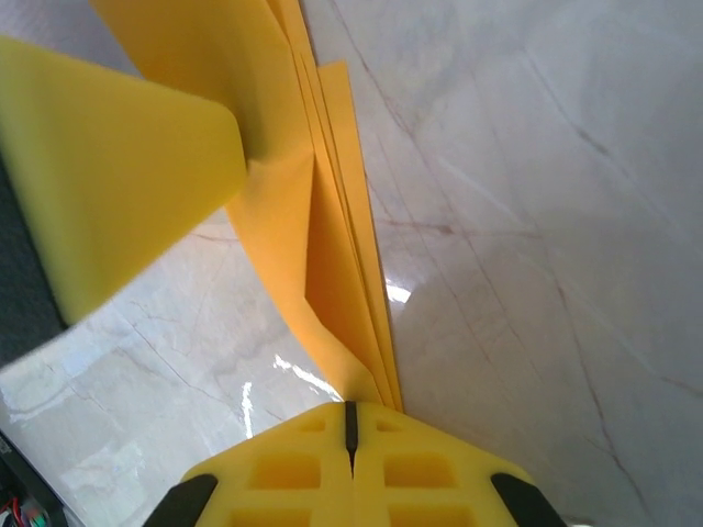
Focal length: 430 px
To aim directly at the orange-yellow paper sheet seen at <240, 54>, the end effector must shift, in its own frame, up.
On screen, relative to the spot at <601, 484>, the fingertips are higher.
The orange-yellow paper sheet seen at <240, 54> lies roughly 7.8 cm from the fingertips.
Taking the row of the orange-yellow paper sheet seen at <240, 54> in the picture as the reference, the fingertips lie below it.
